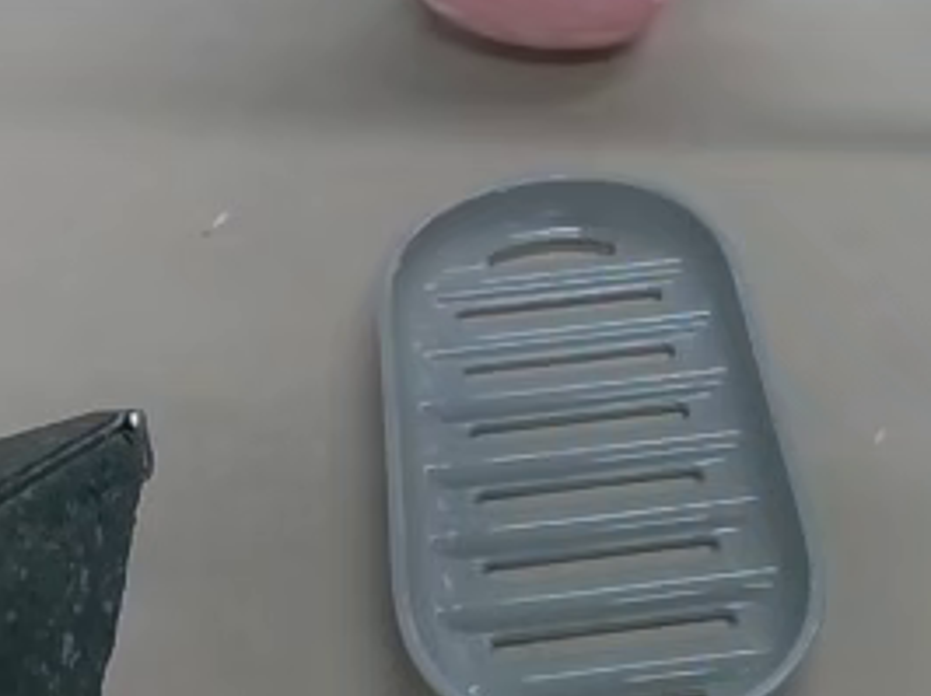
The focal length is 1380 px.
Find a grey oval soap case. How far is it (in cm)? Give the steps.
Position in the image: (607, 592)
Edges: (390, 504), (774, 428)
Apparent span = sqrt((774 - 390)^2 + (504 - 428)^2) = 391 px
True span: about 5.6 cm
Distance = focal length * true span / apparent span = 1380 * 5.6 / 391 = 19.8 cm
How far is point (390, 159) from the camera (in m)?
0.24
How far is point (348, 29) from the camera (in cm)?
26.5
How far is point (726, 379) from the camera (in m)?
0.21
